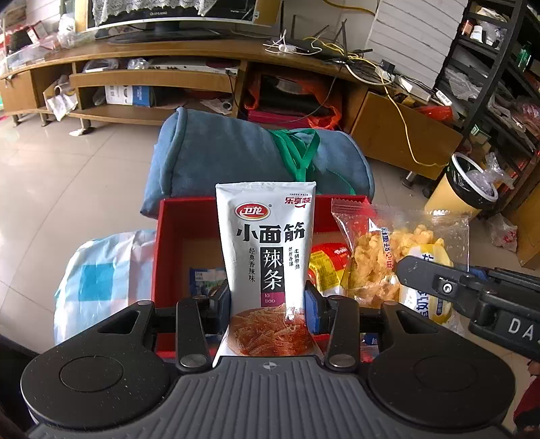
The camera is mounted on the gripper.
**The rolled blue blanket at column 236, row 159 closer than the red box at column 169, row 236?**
No

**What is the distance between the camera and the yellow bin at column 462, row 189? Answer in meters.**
0.705m

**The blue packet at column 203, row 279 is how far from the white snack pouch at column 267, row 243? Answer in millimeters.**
170mm

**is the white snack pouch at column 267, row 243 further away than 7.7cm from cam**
Yes

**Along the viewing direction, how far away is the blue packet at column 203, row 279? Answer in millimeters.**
290mm

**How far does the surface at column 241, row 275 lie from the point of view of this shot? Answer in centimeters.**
13.8cm

